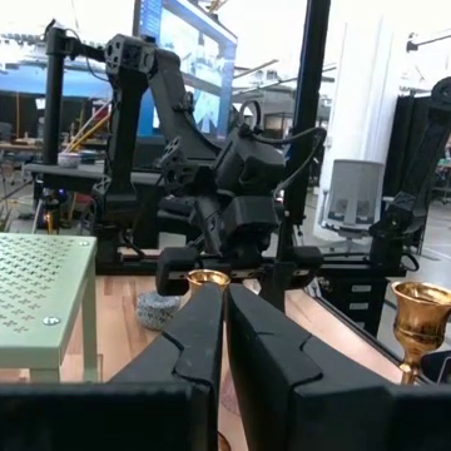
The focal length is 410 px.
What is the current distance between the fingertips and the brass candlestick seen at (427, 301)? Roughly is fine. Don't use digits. Fourteen centimetres.
